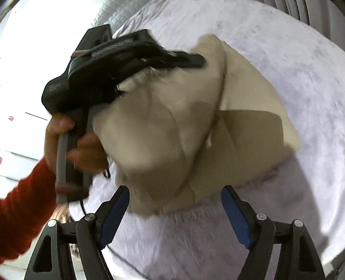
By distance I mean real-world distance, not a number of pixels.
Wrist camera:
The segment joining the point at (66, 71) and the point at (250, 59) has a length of 34 cm.
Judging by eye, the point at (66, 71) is 10 cm from the camera.
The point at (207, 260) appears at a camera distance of 17 cm.
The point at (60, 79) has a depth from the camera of 10 cm.
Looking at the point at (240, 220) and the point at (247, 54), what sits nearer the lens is the point at (240, 220).
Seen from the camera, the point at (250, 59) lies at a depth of 25 cm.
